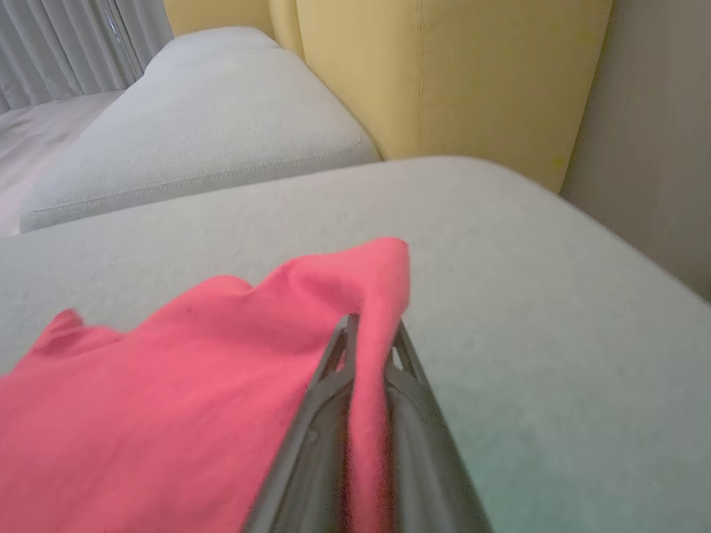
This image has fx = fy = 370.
Tell me: the spot at pixel (479, 95) or the spot at pixel (503, 257), which is nearer the camera? Reply in plain English.
Answer:
It looks like the spot at pixel (503, 257) is nearer.
Camera-wise, the spot at pixel (631, 58) or the spot at pixel (567, 485), which is closer? Reply in plain English.
Answer:
Pretty sure it's the spot at pixel (567, 485).
Hey, which is nearer the camera, the spot at pixel (702, 170) or the spot at pixel (61, 216)? Reply in plain English.
Answer:
The spot at pixel (702, 170) is in front.
How far would I have to move to get from the spot at pixel (503, 257) to the spot at pixel (567, 485) in a straight line, in millimetres? Roughly is fine. Reply in plain English.
Answer:
About 153 mm, straight-line.
i need the depth for the spot at pixel (128, 248)
Answer in millimetres. Roughly is fine. Reply in plain English.
Answer:
Depth: 298 mm.
